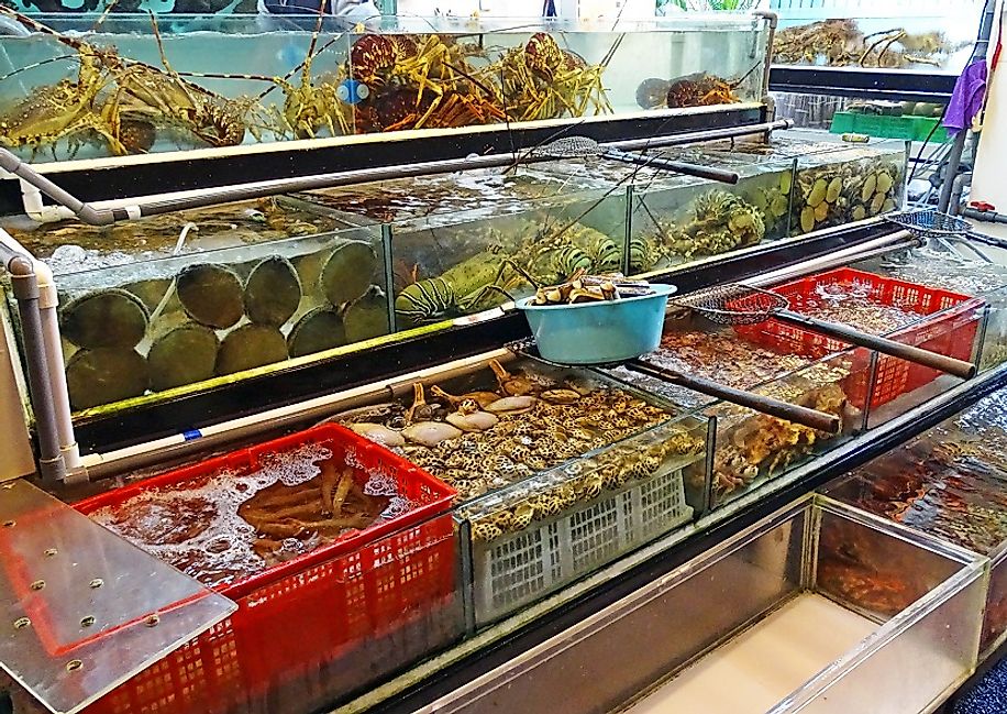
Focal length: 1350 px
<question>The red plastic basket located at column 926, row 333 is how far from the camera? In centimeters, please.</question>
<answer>283.0</answer>
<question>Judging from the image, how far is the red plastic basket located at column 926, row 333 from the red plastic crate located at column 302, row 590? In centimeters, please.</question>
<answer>154.1</answer>
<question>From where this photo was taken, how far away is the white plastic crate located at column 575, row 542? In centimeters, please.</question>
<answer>222.1</answer>
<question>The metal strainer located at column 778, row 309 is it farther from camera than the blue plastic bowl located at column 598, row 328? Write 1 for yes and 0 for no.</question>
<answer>1</answer>
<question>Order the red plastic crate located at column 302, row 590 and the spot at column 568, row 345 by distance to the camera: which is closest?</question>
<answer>red plastic crate located at column 302, row 590</answer>
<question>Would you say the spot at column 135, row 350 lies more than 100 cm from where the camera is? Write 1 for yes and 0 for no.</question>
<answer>1</answer>
